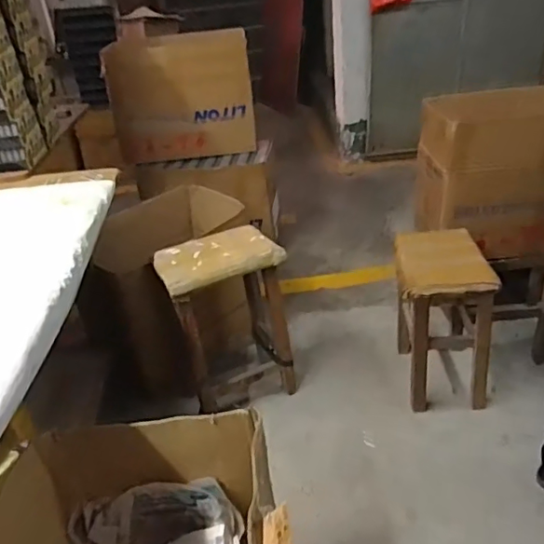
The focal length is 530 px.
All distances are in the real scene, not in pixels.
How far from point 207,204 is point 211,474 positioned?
1.253 meters

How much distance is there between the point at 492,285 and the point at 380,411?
1.707ft

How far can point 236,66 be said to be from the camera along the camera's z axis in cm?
230.6

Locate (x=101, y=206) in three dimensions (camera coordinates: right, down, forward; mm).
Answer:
(-425, -163, 1330)

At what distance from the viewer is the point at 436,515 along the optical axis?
52.81 inches

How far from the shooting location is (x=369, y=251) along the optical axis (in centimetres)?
249.7

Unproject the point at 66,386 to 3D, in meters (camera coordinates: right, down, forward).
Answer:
(-0.569, 0.316, 1.482)

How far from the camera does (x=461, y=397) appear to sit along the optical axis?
1.682 metres

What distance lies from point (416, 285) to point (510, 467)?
22.36 inches

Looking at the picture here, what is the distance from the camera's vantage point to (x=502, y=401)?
1.658 meters

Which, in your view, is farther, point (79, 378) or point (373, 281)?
point (373, 281)

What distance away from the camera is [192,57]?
7.377 feet

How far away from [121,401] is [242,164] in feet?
3.715

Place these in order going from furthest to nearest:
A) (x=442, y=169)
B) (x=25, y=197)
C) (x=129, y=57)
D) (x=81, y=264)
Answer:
(x=129, y=57), (x=442, y=169), (x=25, y=197), (x=81, y=264)

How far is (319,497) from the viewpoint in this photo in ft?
4.668

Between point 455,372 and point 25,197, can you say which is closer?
point 25,197

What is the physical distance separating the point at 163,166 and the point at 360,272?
99.3cm

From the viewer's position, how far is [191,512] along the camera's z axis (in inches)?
43.69

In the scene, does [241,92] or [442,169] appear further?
[241,92]

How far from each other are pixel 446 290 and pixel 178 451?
79.7 cm

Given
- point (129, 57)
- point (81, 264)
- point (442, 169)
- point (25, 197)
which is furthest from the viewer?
point (129, 57)

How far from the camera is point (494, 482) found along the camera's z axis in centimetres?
144.3

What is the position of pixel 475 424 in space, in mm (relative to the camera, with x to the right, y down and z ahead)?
(609, 455, 1598)
